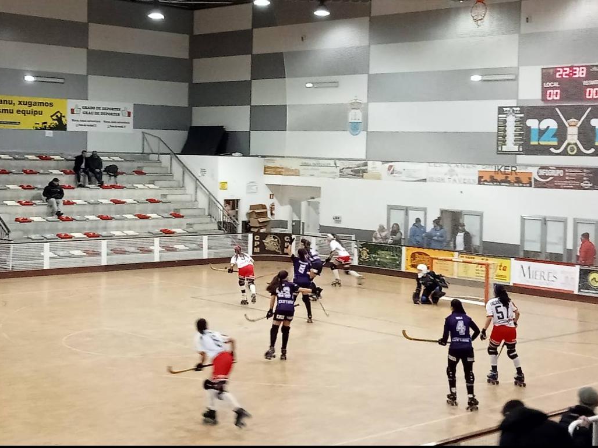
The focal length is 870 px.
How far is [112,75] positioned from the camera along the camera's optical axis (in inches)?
1412

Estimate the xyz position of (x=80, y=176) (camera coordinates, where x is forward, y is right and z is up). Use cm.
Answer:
(3299, -839, 184)

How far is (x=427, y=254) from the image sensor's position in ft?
91.3

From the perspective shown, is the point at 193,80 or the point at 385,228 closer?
the point at 385,228

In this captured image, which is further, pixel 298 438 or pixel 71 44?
pixel 71 44

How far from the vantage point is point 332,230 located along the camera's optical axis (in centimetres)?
3164

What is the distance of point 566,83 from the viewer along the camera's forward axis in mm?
24789

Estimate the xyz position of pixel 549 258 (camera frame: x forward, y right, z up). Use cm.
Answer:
(2528, 724, -99)

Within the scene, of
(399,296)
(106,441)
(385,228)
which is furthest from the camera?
(385,228)

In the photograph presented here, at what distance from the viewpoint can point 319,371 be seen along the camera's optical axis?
14946mm

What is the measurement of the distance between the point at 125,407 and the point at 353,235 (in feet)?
62.9

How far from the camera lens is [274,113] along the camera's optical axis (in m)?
34.5

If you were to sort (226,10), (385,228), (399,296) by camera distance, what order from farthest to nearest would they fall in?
(226,10) > (385,228) > (399,296)

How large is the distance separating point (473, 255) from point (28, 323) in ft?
44.5

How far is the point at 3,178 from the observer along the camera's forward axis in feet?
103

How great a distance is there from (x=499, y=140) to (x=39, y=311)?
14805 millimetres

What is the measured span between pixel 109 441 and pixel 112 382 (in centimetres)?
340

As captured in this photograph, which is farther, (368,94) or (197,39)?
(197,39)

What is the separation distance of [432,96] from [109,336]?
1559 centimetres

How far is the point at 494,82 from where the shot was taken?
89.2ft

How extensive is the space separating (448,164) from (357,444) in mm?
19080

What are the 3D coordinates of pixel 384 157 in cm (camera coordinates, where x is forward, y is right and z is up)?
(3049, 300, 232)

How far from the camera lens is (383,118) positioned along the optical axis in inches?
1204
